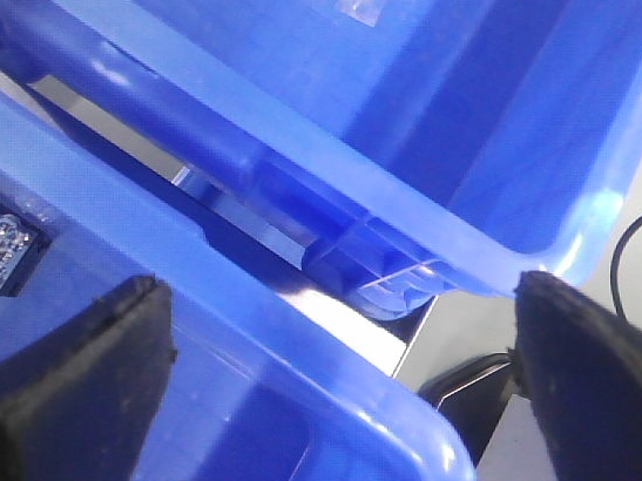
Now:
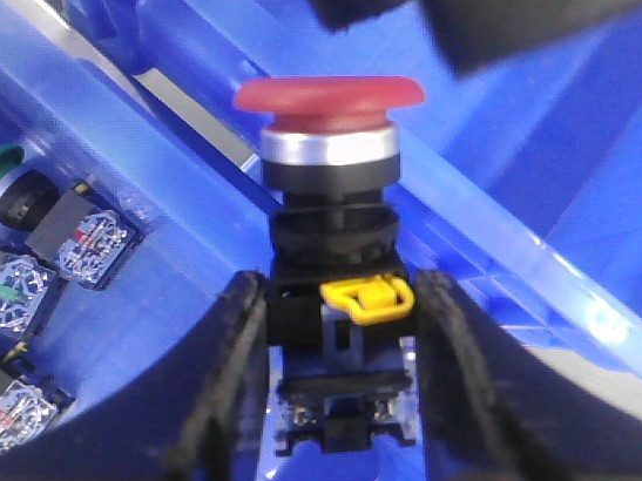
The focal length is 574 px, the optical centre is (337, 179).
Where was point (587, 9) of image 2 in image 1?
moved
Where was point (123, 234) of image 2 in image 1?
[25, 237]
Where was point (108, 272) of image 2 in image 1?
[13, 276]
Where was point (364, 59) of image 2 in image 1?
[263, 48]
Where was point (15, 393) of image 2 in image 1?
out of view
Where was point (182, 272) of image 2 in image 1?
[94, 271]
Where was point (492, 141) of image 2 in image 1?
[394, 115]
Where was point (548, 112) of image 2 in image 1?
[444, 82]
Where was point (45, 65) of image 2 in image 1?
out of view
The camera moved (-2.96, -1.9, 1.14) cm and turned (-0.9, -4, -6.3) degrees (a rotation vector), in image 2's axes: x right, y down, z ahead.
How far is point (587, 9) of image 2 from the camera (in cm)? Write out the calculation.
Match in image 1: it moved, so can't triangulate
Depth: about 6.8 cm
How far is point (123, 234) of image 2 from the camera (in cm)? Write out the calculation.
Match in image 1: (25, 237)
Lens distortion: small
With the camera's turn undone = (25, 237) rotated by (0.9, 4, 6.3) degrees = (72, 195)
Parallax in x = 72 - 123 = -51 px
Pixels from centre = 72 - 337 = -265 px
Depth = (focal length * move right - pixels from centre * move ahead) / parallax = (574 * (-2.96) - (-265) * 1.14) / (-51) = (-1699.04 - (-302.1)) / (-51) = -1396.94 / (-51) = 27.4 cm
